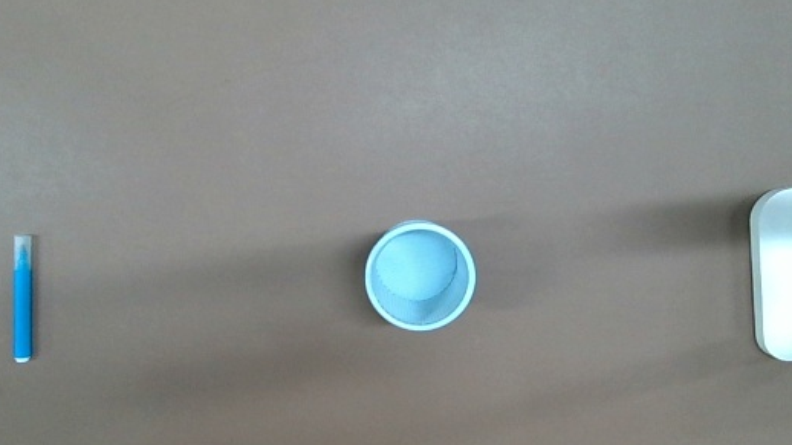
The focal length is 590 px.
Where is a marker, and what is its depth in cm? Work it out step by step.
Pixel: (23, 240)
Edge pixels: (23, 234), (23, 361)
Size in the image = 361 - 234 = 127 px
Actual size ~ 13.1 cm
Depth = focal length * actual size / size in the image = 590 * 13.1 / 127 = 60.9 cm
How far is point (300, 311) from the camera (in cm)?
59.6
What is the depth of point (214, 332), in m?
0.60
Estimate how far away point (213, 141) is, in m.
0.56
